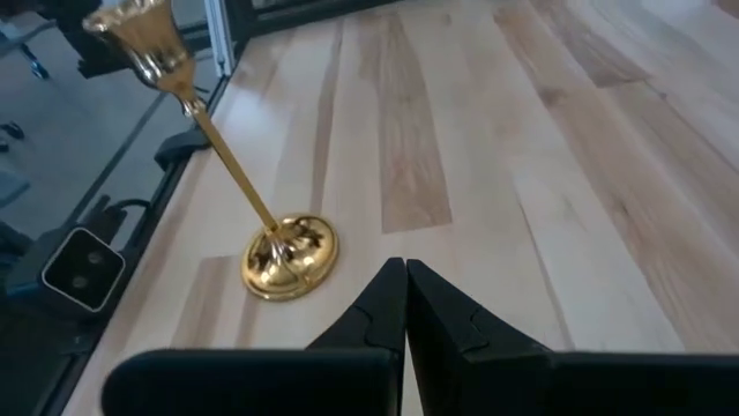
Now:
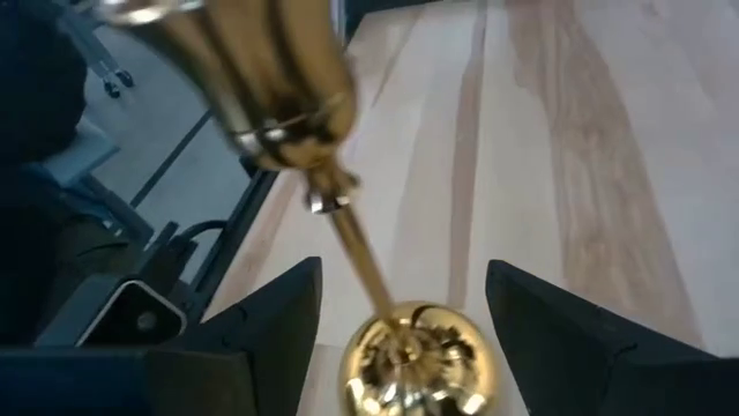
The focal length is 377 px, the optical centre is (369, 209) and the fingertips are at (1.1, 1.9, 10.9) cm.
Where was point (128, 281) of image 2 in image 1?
[76, 228]
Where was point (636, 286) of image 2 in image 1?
[419, 179]
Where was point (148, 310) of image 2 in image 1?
[95, 251]
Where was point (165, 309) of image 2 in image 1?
[109, 251]
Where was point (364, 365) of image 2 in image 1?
[253, 253]
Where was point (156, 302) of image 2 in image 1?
[101, 245]
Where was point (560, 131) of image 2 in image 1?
[385, 103]
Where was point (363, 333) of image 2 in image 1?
[253, 238]
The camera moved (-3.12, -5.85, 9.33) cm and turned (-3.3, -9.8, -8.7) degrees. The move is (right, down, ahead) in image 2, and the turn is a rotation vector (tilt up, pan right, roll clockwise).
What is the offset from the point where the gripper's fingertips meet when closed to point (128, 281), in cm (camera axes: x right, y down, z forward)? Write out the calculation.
Same point in image 1: (76, 228)
Lens distortion: small
Corrected for the turn = (76, 228) rotated by (3.3, 9.8, 8.7) degrees = (169, 170)
Shift in y = 170 − 281 = -111 px
Pixels from centre = 170 − 209 = -39 px
Depth = (focal length × move down − pixels from centre × move ahead) ÷ shift = (377 × (-5.85) − (-39) × 9.33) ÷ (-111) = (-2205.45 − (-363.87)) ÷ (-111) = -1841.58 ÷ (-111) = 16.6 cm
Right of the camera = (x − centre x) × depth ÷ focal length = (128 − 369) × 16.6 ÷ 377 = -10.6 cm
Down from the camera = (y − centre y) × depth ÷ focal length = (281 − 209) × 16.6 ÷ 377 = 3.2 cm
From the fingertips = (right, down, depth) − fingertips = (-10.6, 3.2, 16.6) − (1.1, 1.9, 10.9) = (-11.7, 1.3, 5.7) cm
Between the fingers? no
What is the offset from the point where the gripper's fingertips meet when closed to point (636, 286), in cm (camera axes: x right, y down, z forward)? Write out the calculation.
Same point in image 1: (419, 179)
Lens distortion: small
Corrected for the turn = (419, 179) rotated by (3.3, 9.8, 8.7) degrees = (493, 169)
Shift in x = 493 − 636 = -143 px
Pixels from centre = 493 − 369 = 124 px
Depth = (focal length × move right − pixels from centre × move ahead) ÷ shift = (377 × (-3.12) − 124 × 9.33) ÷ (-143) = (-1176.24 − 1156.92) ÷ (-143) = -2333.16 ÷ (-143) = 16.3 cm
Right of the camera ≈ 11.7 cm
Down from the camera ≈ 3.4 cm
From the fingertips = (right, down, depth) − fingertips = (11.7, 3.4, 16.3) − (1.1, 1.9, 10.9) = (10.6, 1.5, 5.4) cm
Between the fingers? no
